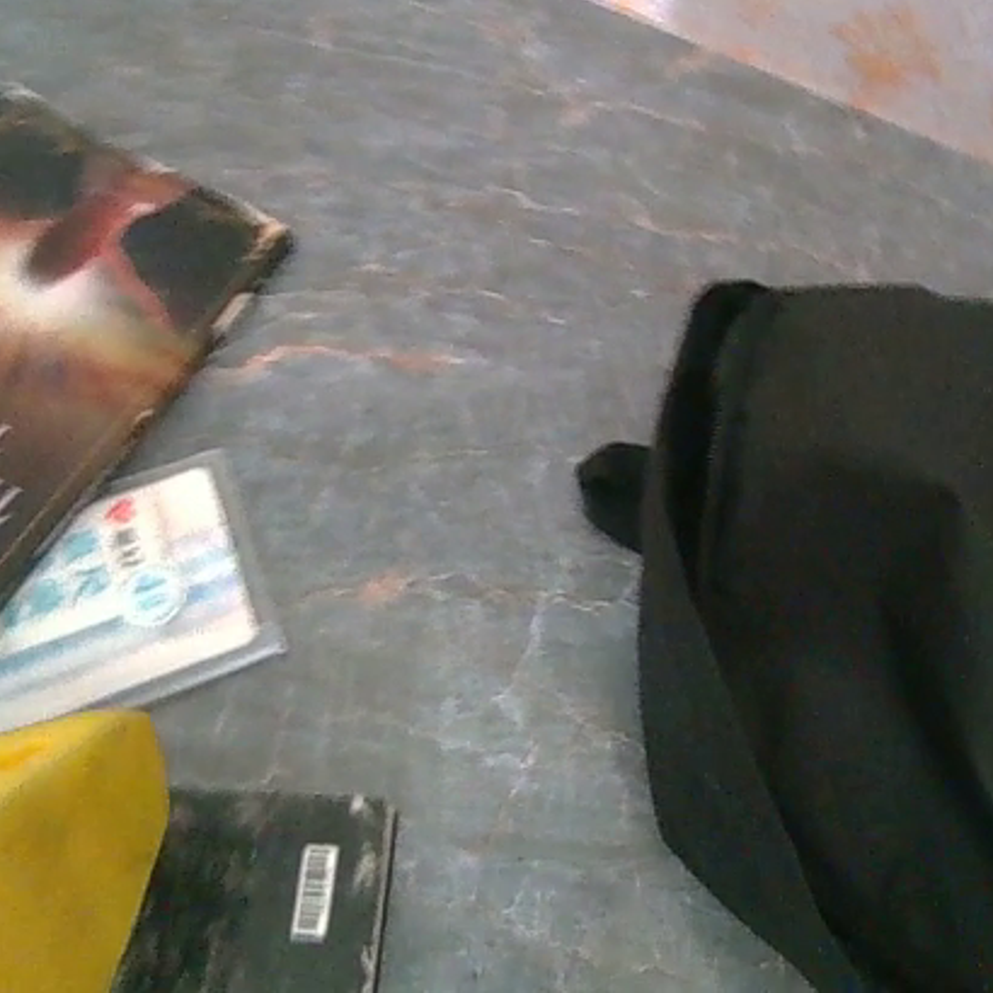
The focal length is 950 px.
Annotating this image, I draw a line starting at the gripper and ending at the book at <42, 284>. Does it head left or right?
Left.
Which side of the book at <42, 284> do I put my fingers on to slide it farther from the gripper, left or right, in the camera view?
Right.
